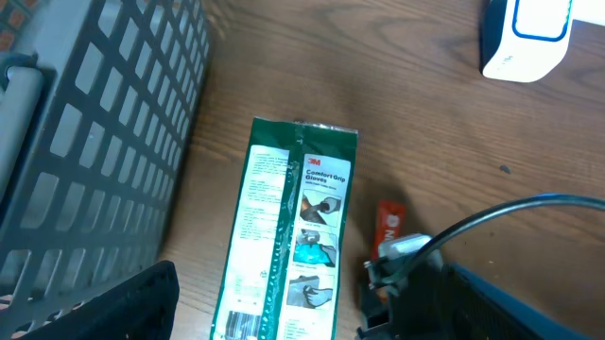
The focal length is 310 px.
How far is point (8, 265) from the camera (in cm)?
13.2
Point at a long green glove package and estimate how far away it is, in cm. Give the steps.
Position in the image: (278, 296)
Endpoints: (233, 228), (342, 240)
Span in pixels = sqrt((342 - 233)^2 + (240 - 228)^2) = 110 px
Actual span ≈ 13.1 cm
Depth = focal length * actual span / span in pixels = 310 * 13.1 / 110 = 36.9 cm
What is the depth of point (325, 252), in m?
0.356
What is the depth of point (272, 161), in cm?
38.3
